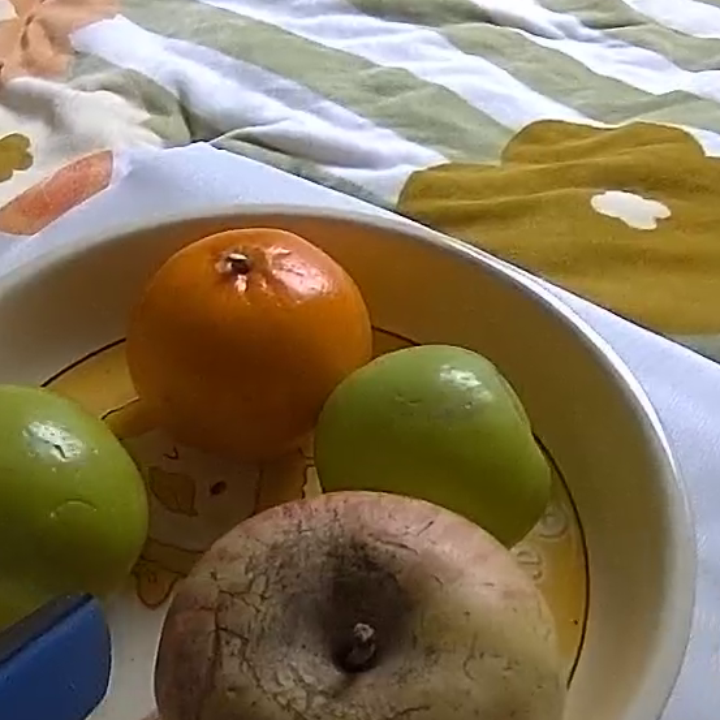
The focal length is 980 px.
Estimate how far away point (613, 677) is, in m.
0.197
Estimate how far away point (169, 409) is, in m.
0.234
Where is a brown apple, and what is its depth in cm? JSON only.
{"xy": [358, 678], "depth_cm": 15.3}
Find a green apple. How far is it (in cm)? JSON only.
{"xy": [431, 421], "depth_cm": 20.5}
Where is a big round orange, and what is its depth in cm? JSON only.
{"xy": [250, 327], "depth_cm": 22.3}
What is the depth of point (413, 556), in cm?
16.3
